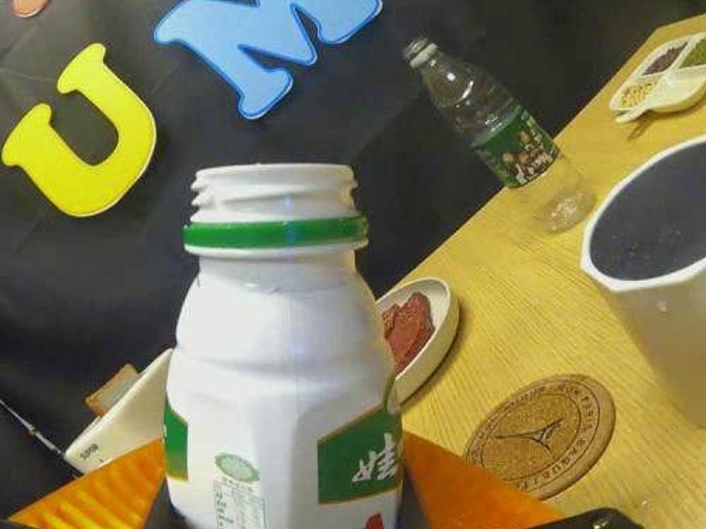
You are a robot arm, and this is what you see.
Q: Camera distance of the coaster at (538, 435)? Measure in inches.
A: 7.4 inches
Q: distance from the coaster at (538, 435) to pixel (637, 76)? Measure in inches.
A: 24.3 inches
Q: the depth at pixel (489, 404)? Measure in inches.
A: 9.4 inches
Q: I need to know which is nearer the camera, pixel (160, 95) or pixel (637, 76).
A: pixel (637, 76)
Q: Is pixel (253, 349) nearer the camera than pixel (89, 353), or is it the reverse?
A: pixel (253, 349)
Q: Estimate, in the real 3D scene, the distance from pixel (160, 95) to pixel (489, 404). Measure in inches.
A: 28.3 inches
